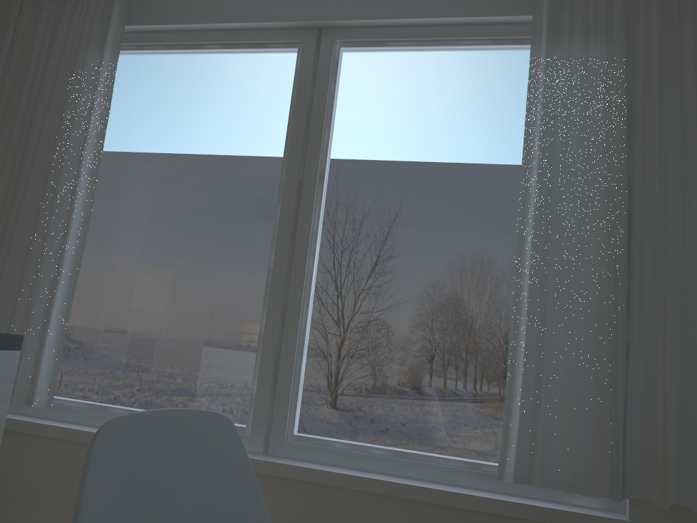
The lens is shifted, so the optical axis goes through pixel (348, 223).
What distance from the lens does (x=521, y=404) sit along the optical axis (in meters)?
2.14

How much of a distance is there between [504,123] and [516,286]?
72 cm

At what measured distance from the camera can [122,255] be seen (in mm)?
2858

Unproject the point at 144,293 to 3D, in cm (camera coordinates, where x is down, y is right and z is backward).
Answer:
(33, -94, -279)

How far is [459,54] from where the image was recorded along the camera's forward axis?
106 inches

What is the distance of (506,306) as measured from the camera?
241 cm

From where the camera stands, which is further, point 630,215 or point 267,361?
point 267,361

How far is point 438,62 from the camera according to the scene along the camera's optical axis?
270 centimetres

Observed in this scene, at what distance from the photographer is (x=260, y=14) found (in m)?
2.87

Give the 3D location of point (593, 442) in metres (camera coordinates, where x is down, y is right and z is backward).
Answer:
(0.74, 0.83, -2.03)

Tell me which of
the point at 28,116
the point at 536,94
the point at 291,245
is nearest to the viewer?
the point at 536,94

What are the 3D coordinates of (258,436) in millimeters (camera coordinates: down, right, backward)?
(880, -372, -2487)

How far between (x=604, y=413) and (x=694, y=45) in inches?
56.4

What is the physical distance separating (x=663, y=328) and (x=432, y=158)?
3.62 feet

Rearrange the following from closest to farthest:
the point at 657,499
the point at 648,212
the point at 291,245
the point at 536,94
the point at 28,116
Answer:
the point at 657,499 < the point at 648,212 < the point at 536,94 < the point at 291,245 < the point at 28,116

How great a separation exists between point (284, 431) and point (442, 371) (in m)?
0.69

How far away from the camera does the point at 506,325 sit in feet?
7.84

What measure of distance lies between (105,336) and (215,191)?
2.75 ft

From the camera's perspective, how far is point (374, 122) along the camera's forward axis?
2.71m

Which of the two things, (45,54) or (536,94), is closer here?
(536,94)

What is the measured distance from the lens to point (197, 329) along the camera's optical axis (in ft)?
8.82

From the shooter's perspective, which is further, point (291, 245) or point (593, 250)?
point (291, 245)

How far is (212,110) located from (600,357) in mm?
2017
